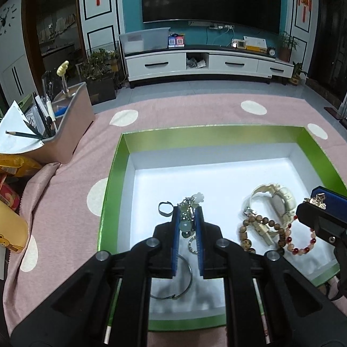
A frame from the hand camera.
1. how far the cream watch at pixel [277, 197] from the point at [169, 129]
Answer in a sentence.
A string stretched from the cream watch at pixel [277, 197] to the point at [169, 129] would measure 159 mm.
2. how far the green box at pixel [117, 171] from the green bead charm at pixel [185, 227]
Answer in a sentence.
A string stretched from the green box at pixel [117, 171] to the green bead charm at pixel [185, 227] would measure 100 mm.
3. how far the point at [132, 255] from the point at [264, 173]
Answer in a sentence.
A string stretched from the point at [132, 255] to the point at [264, 173] would measure 228 mm.
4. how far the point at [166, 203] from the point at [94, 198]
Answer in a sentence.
A string stretched from the point at [166, 203] to the point at [94, 198] would measure 111 mm.
